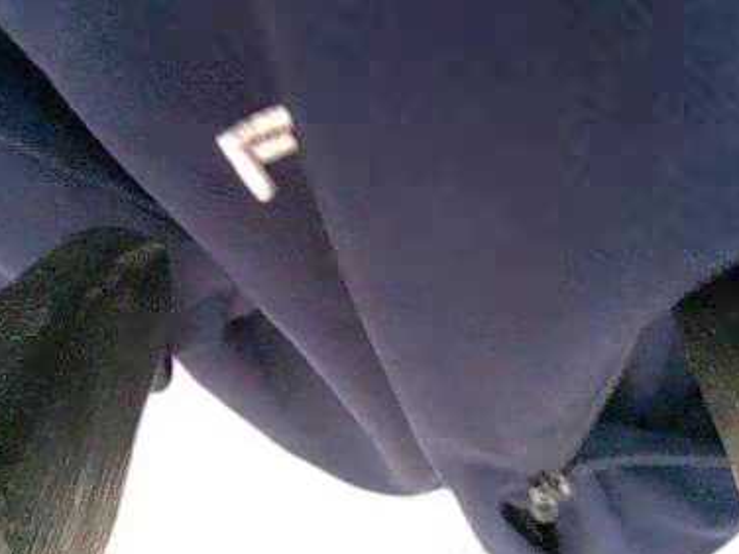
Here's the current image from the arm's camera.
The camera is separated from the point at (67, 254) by 82 mm.
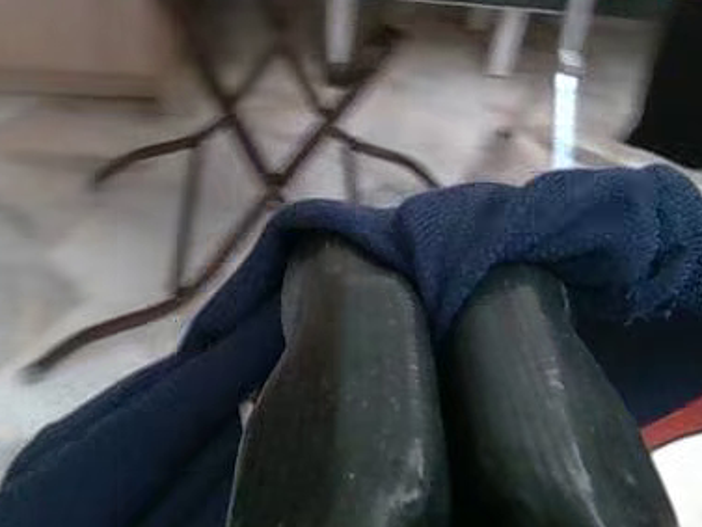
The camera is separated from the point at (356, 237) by 81 mm.
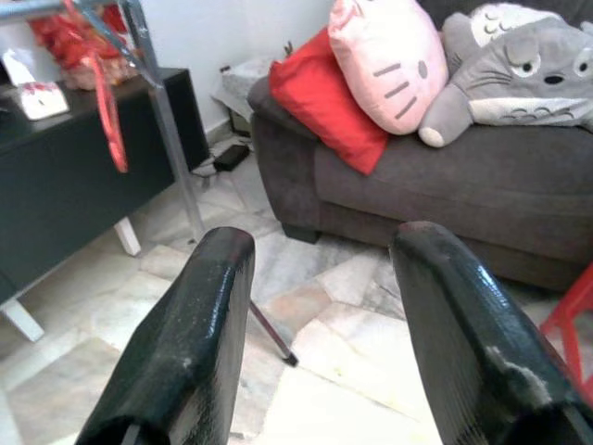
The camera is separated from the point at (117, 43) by 548 mm.
